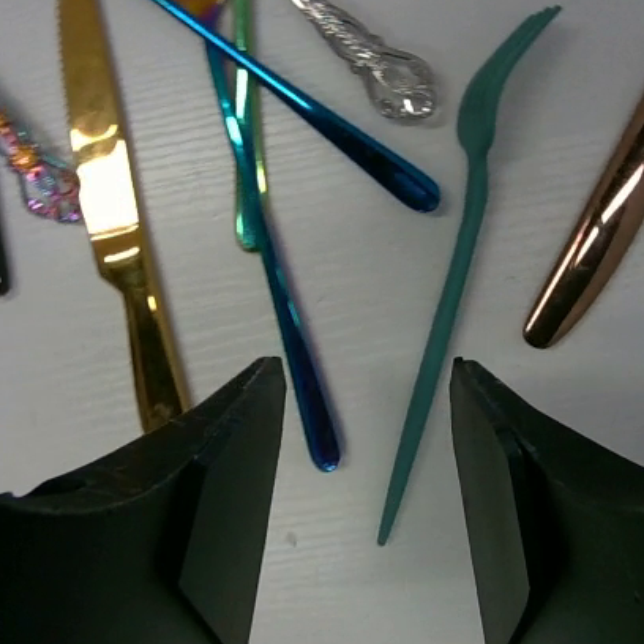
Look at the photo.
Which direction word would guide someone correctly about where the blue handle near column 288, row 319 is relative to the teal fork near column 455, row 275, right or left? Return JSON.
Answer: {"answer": "left"}
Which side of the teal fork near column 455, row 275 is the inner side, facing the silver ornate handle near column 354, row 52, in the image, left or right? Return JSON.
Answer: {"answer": "left"}
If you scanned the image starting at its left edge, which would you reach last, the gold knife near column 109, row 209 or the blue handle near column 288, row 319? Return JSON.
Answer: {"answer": "the blue handle"}
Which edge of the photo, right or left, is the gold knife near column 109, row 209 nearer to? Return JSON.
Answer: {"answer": "left"}
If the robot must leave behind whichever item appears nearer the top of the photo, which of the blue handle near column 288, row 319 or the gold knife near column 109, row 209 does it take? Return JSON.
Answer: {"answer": "the blue handle"}
